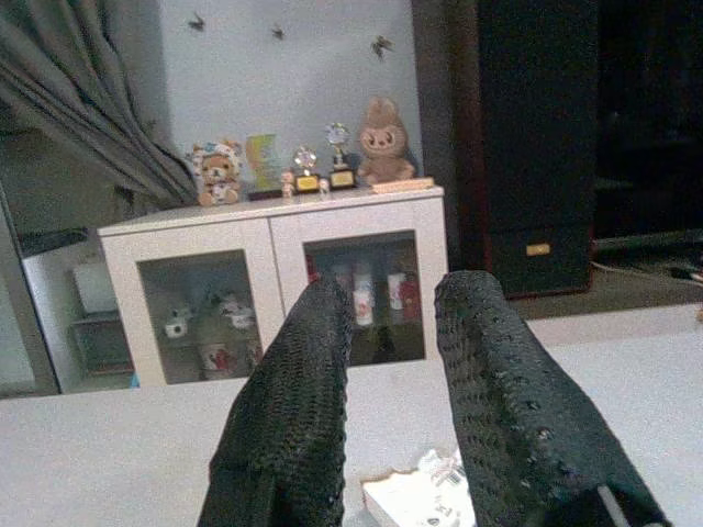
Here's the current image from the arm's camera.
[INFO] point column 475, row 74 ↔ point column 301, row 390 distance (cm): 94.1
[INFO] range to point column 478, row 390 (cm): 6.9
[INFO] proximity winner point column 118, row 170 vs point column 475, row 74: point column 475, row 74
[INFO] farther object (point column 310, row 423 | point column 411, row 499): point column 411, row 499
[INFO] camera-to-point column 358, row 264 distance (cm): 97.0
